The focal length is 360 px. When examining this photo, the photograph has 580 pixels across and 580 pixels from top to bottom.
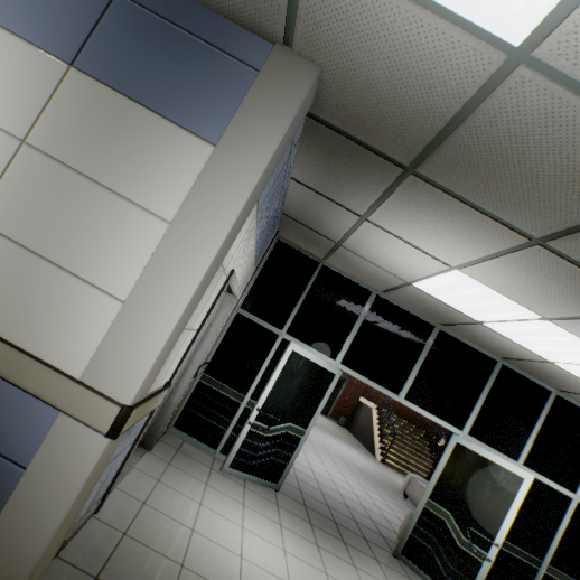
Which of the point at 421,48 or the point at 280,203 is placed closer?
the point at 421,48

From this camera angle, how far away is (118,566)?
2.20 meters

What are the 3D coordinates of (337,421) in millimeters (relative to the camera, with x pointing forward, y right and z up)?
(17994, 2365, -6722)

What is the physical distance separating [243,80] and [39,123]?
45.4 inches

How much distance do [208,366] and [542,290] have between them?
398cm

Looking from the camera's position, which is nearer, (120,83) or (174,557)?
(120,83)

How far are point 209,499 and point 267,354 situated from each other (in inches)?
82.5

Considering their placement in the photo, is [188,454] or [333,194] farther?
[188,454]

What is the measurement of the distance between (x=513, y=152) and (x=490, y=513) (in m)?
4.86

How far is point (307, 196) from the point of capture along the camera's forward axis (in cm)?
374

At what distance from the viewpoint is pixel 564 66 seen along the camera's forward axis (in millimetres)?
1546

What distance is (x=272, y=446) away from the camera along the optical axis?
4888mm

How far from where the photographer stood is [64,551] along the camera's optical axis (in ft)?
6.79

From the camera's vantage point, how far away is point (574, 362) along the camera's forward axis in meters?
4.25

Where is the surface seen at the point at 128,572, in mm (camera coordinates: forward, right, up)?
(2190, -1084, -1894)

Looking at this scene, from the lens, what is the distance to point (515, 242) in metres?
2.74

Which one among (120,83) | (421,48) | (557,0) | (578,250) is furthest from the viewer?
(578,250)

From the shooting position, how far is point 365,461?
450 inches

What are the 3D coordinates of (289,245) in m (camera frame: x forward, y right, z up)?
(5.47, -0.03, 0.65)

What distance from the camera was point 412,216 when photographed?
122 inches

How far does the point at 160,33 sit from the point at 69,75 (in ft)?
1.84

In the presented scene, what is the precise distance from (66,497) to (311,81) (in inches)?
102

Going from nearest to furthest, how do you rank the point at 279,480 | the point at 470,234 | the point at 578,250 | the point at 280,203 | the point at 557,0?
1. the point at 557,0
2. the point at 578,250
3. the point at 470,234
4. the point at 280,203
5. the point at 279,480
